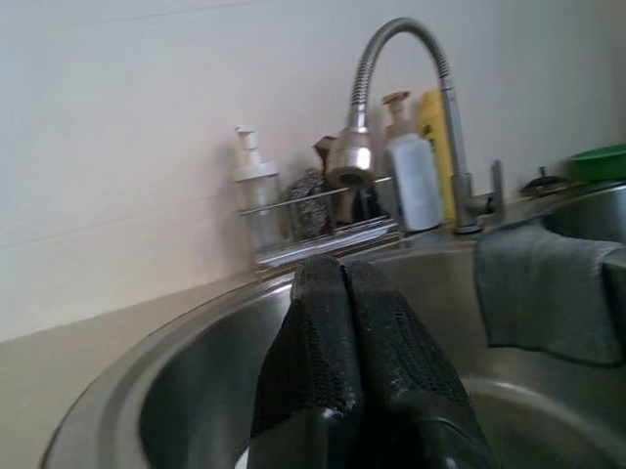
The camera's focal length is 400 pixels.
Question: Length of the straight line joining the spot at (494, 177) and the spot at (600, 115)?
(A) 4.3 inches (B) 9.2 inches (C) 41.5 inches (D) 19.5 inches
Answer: (D)

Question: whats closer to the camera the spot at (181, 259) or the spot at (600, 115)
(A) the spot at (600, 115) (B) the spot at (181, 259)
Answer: (B)

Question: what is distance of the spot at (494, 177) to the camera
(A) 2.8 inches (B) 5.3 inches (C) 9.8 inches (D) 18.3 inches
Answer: (D)

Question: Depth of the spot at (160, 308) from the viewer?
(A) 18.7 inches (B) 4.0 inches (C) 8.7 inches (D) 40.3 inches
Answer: (A)

